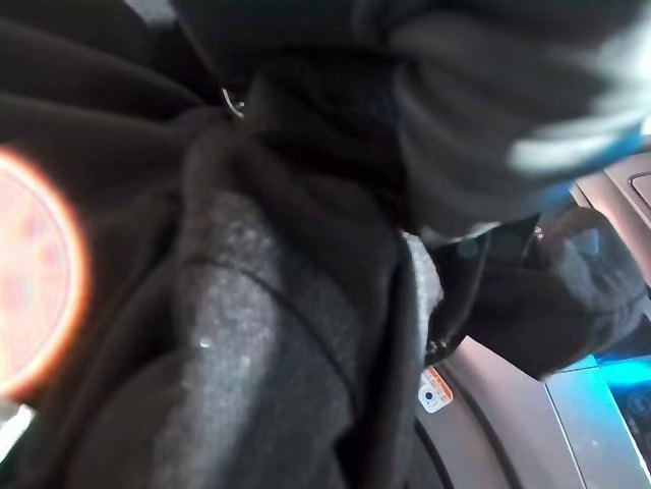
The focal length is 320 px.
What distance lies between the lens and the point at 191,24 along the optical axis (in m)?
0.074

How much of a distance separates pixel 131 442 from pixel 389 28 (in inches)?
4.43

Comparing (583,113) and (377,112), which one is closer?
(583,113)

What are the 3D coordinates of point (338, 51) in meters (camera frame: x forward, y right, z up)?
(0.074, 0.001, 0.049)

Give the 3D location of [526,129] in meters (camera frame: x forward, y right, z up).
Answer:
(0.064, 0.039, 0.027)

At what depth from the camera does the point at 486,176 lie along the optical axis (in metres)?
0.075

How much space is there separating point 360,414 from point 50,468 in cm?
8.0

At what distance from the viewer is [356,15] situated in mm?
63

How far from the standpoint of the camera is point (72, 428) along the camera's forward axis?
3.45 inches

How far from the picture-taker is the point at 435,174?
79 mm

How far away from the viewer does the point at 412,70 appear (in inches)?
2.58

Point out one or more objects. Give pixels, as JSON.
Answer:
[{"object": "cloth", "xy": [264, 306]}]

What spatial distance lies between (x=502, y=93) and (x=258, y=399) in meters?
0.092

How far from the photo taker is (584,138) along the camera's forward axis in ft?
0.211

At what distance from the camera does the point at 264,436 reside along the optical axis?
0.287ft

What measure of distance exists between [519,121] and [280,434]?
9.5 centimetres

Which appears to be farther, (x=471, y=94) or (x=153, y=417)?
(x=153, y=417)
